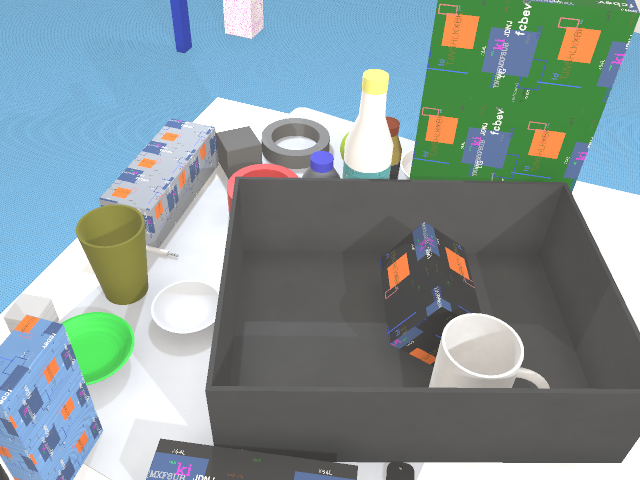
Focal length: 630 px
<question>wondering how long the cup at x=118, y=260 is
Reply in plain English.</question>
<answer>The maximum extent of the cup at x=118, y=260 is roughly 0.117 meters.</answer>
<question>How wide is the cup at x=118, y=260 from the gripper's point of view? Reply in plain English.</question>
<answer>To fit around the cup at x=118, y=260, the fingers should spread 0.066 meters.</answer>
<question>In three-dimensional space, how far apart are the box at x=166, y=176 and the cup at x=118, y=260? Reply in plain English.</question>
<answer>Measured in 3D, the distance from the box at x=166, y=176 to the cup at x=118, y=260 is 0.174 meters.</answer>
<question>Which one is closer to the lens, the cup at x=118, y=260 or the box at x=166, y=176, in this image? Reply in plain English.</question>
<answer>Looking at the cup at x=118, y=260 and the box at x=166, y=176, the camera sits closer to the cup.</answer>
